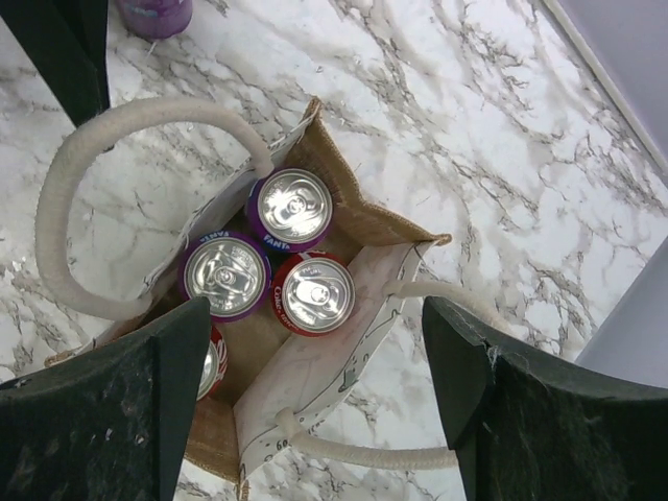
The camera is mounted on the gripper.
Along the direction of approach, how far does the canvas bag at (365, 214) lie ahead of the tips? [centimetres]
Answer: 12.3cm
Measure the sideways offset of the canvas bag at (365, 214) from the jaws. [centimetres]
Answer: 3.0cm to the right
